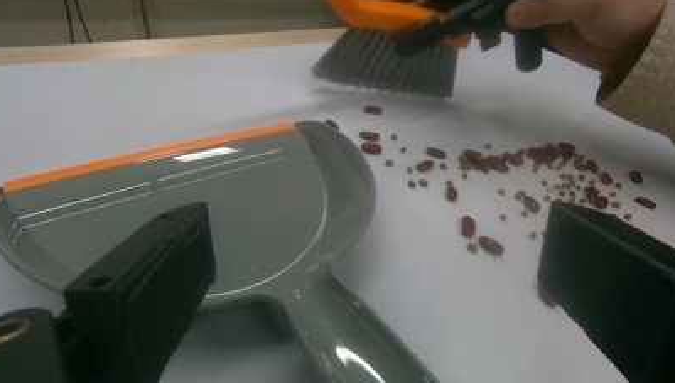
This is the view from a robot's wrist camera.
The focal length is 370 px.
Find the depth of the dustpan handle near (345,346).
A. 19.3 centimetres
B. 12.2 centimetres
B
Find the depth of pixel (105,218).
A. 9.3 centimetres
B. 13.2 centimetres
C. 18.8 centimetres
C
Find the depth of pixel (351,358).
A. 24.5 centimetres
B. 11.9 centimetres
C. 17.1 centimetres
B
Find the depth of pixel (670,39).
A. 25.8 centimetres
B. 93.5 centimetres
C. 177.8 centimetres
D. 49.2 centimetres
A
Find the depth of pixel (85,262).
A. 65.2 centimetres
B. 8.3 centimetres
C. 32.9 centimetres
D. 16.6 centimetres
D
